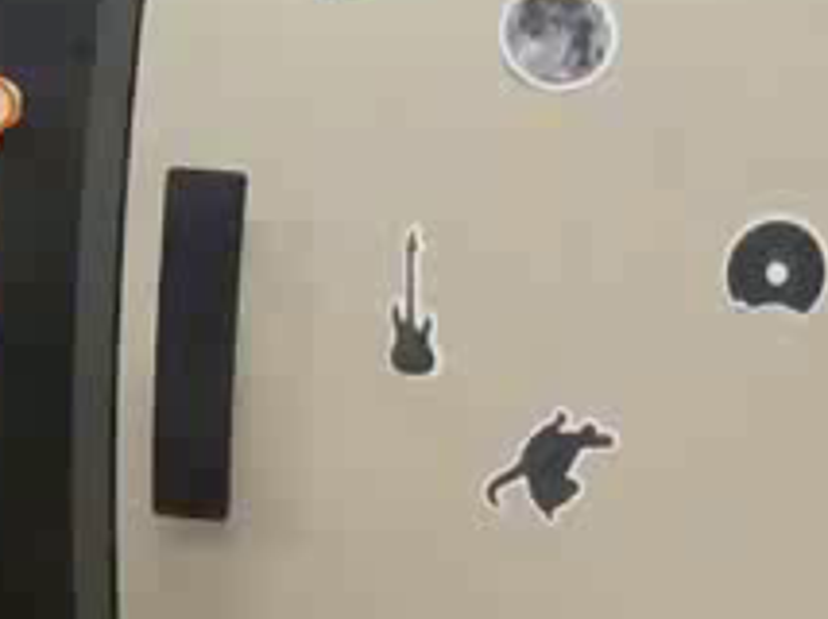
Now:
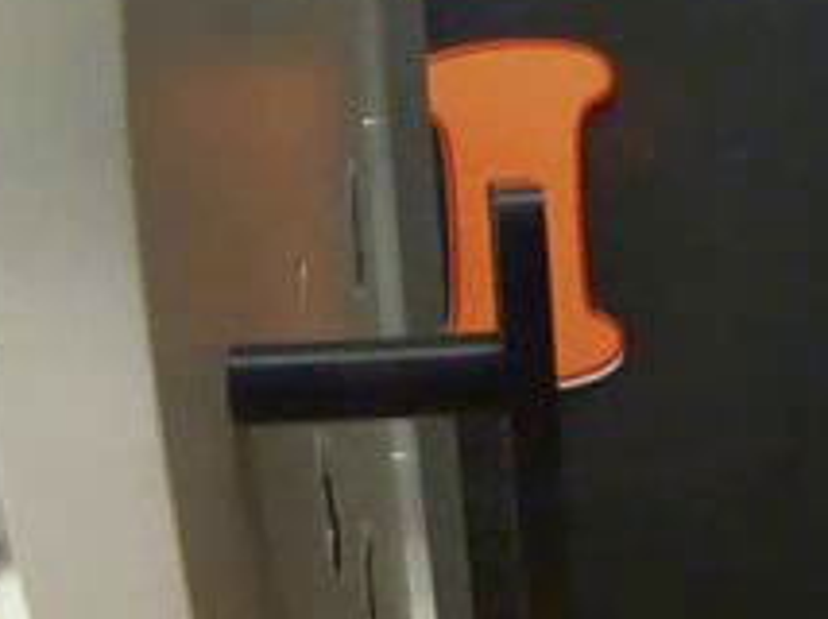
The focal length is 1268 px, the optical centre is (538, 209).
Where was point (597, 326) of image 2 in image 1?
out of view
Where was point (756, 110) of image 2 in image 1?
out of view
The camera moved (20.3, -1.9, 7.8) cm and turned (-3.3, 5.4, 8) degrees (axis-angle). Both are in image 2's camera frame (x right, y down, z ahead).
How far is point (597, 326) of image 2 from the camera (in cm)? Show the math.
Match in image 1: out of view, so can't triangulate
Depth by eye ~ 101.0 cm
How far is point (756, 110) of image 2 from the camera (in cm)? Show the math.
Match in image 1: out of view, so can't triangulate
Depth by eye ~ 103.4 cm
